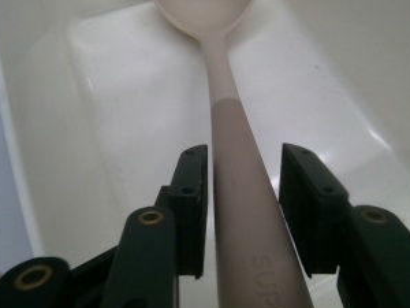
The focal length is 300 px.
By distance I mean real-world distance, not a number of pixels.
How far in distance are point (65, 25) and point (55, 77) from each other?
0.282 ft

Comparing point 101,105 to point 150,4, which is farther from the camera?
point 150,4

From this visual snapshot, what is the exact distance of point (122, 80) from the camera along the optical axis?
220 millimetres

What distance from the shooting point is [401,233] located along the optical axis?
6.1 centimetres

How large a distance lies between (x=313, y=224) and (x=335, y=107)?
16.3cm

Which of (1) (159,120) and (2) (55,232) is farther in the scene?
(1) (159,120)

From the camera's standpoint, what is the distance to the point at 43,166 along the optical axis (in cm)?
10.3

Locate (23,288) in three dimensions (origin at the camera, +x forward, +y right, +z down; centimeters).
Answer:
(5.5, -3.3, 2.4)

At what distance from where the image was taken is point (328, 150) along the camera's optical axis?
0.197m

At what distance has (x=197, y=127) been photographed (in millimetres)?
204

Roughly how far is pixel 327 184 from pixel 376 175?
0.462 feet

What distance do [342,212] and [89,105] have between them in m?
0.186

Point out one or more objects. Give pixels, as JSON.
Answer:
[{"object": "spoon", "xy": [235, 152]}]

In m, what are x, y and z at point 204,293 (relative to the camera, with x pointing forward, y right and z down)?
(0.161, 0.000, 0.075)

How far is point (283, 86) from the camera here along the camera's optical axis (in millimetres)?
219

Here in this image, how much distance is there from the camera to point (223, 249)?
72mm

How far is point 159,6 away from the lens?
0.736 feet

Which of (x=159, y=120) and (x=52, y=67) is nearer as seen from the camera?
(x=52, y=67)
